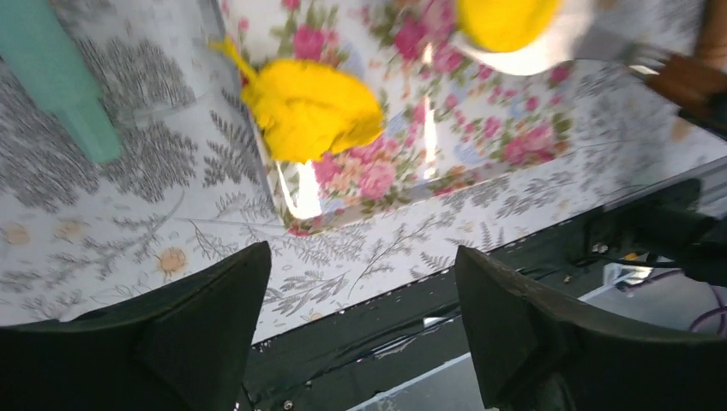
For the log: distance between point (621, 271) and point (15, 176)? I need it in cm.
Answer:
About 62.7 cm
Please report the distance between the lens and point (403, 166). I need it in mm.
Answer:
About 320 mm
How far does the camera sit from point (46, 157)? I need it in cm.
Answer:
About 23.0 cm
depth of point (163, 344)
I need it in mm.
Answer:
About 74 mm
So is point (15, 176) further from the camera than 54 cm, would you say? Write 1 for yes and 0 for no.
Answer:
0
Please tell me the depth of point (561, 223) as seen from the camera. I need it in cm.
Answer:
About 42.2 cm
